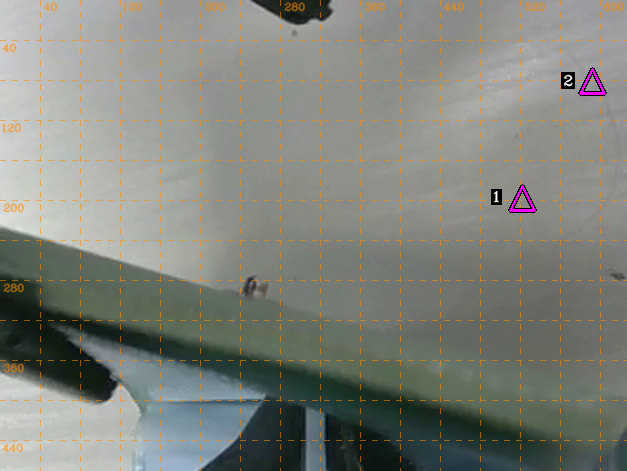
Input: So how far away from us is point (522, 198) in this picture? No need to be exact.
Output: Roughly 16 cm.
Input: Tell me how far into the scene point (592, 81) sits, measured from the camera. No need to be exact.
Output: 16 cm from the camera.
